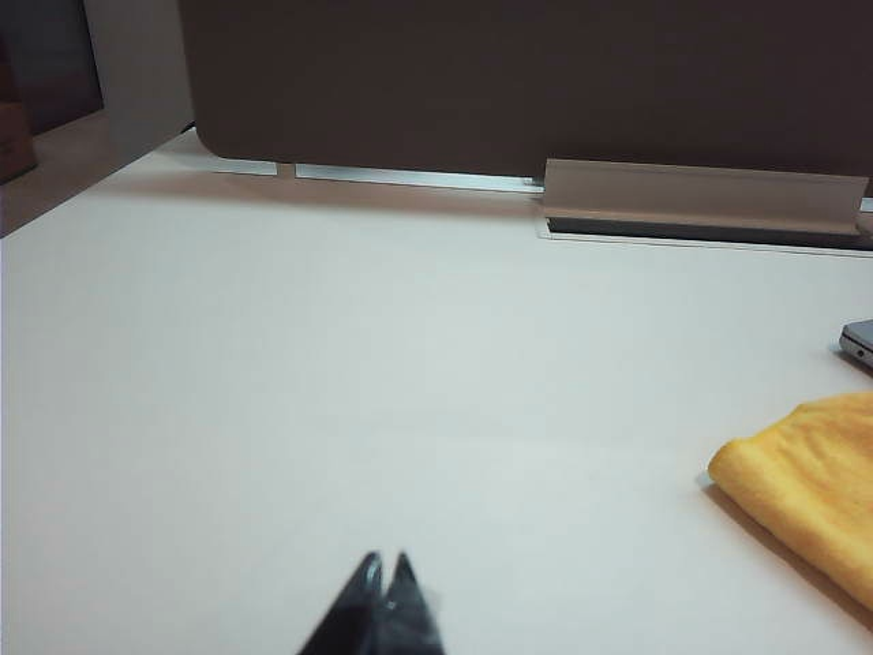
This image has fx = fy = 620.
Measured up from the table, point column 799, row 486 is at 15 mm.
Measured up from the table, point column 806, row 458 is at 17 mm.
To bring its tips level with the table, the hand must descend 150 mm.
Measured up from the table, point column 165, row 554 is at 0 mm.
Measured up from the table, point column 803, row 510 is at 16 mm.
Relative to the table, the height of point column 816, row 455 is 18 mm.
